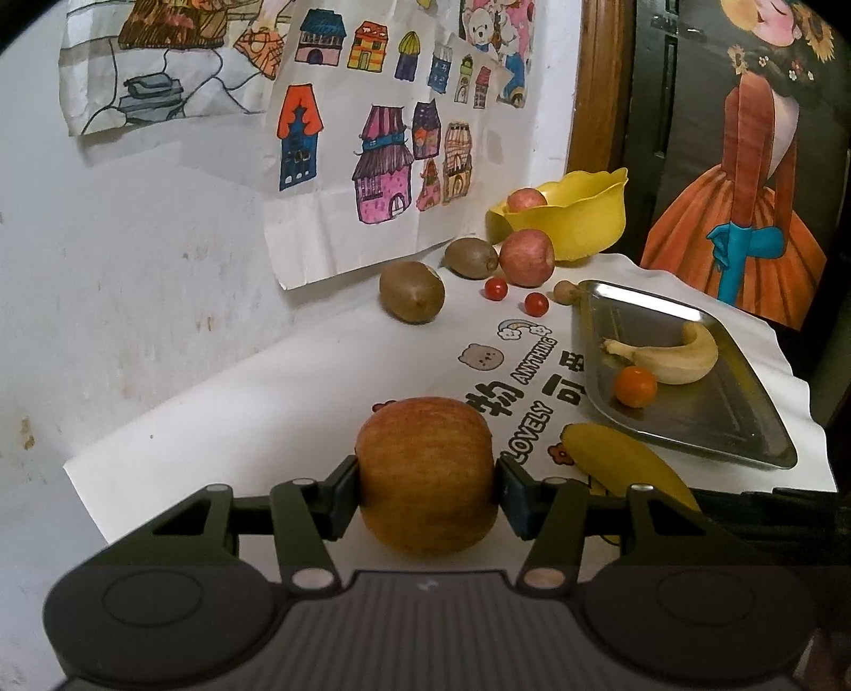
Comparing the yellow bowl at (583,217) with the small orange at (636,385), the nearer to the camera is the small orange.
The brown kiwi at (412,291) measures 5.6cm across.
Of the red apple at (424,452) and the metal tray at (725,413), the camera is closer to the red apple.
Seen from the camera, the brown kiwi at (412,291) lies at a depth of 32.1cm.
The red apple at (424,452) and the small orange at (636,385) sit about 20.2cm from each other.
